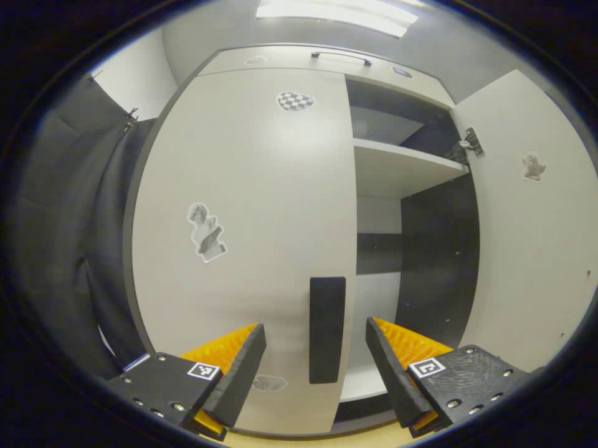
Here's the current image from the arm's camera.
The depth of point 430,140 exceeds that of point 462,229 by 2.5 in.
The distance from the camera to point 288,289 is 7.5 in.
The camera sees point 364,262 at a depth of 18.8 in.
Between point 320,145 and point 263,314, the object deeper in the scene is point 320,145.
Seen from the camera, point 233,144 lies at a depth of 8.1 in.
